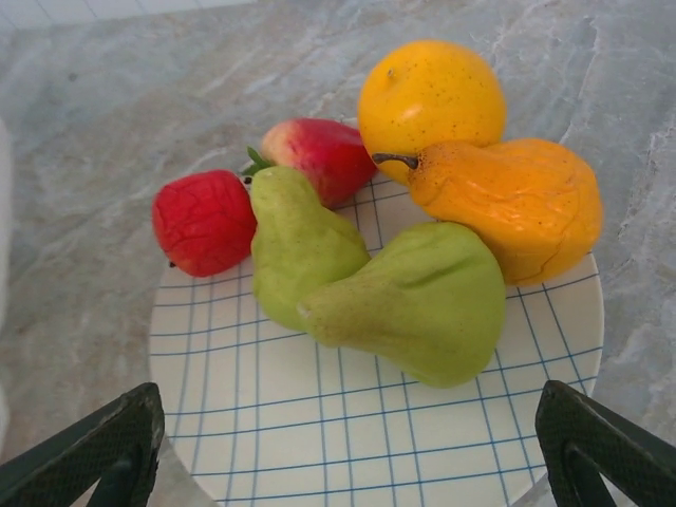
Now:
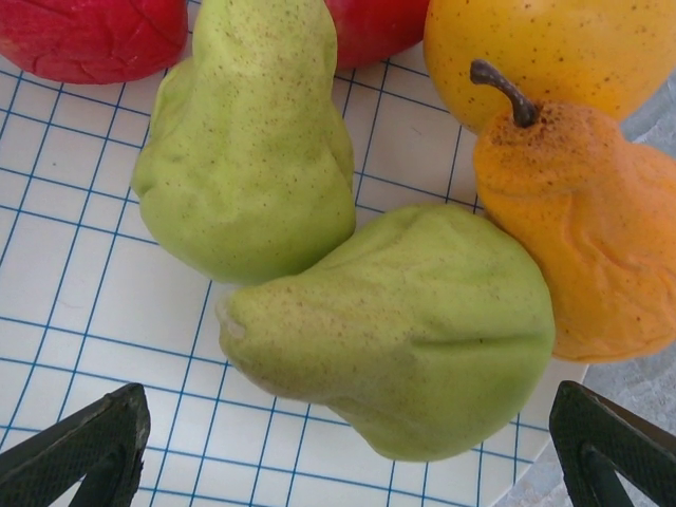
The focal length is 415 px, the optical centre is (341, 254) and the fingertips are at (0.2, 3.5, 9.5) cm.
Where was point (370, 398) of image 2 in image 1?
[388, 323]
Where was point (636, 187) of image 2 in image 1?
[487, 161]
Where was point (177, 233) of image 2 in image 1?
[277, 300]
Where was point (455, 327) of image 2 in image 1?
[418, 269]
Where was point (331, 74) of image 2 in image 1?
[312, 194]
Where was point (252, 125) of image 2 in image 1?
[285, 227]
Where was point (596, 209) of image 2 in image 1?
[468, 181]
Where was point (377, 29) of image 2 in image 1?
[346, 171]
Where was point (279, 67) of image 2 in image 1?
[283, 198]
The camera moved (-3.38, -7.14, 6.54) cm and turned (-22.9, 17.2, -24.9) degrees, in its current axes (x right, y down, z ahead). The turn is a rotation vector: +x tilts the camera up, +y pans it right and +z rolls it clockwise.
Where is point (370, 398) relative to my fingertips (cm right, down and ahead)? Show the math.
Match in image 1: (388, 323)
Lens distortion: small
With the camera's turn undone = (388, 323) rotated by (22.9, -17.2, 24.9) degrees = (267, 144)
Disparity in y = 144 − 398 = -254 px
Pixels from centre = 144 − 254 = -110 px
Depth = (focal length × move down − pixels from centre × move ahead) / disparity = (415 × (-7.14) − (-110) × 6.54) / (-254) = (-2963.1 − (-719.4)) / (-254) = -2243.7 / (-254) = 8.8 cm
Right of the camera = (x − centre x) × depth / focal length = (370 − 341) × 8.8 / 415 = 0.6 cm
Down from the camera = (y − centre y) × depth / focal length = (398 − 254) × 8.8 / 415 = 3.1 cm
From the fingertips = (right, down, depth) − fingertips = (0.6, 3.1, 8.8) − (0.2, 3.5, 9.5) = (0.4, -0.4, -0.7) cm
Between the fingers? yes
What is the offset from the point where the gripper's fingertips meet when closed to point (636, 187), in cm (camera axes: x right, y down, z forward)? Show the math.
Match in image 1: (487, 161)
Lens distortion: small
With the camera's turn undone = (487, 161) rotated by (22.9, -17.2, 24.9) degrees = (435, 33)
Disparity in x = 435 − 636 = -201 px
Pixels from centre = 435 − 341 = 94 px
Depth = (focal length × move right − pixels from centre × move ahead) / disparity = (415 × (-3.38) − 94 × 6.54) / (-201) = (-1402.7 − 614.76) / (-201) = -2017.46 / (-201) = 10.0 cm
Right of the camera = (x − centre x) × depth / focal length = (636 − 341) × 10.0 / 415 = 7.1 cm
Down from the camera = (y − centre y) × depth / focal length = (187 − 254) × 10.0 / 415 = -1.6 cm
From the fingertips = (right, down, depth) − fingertips = (7.1, -1.6, 10.0) − (0.2, 3.5, 9.5) = (6.9, -5.1, 0.5) cm
Between the fingers? no
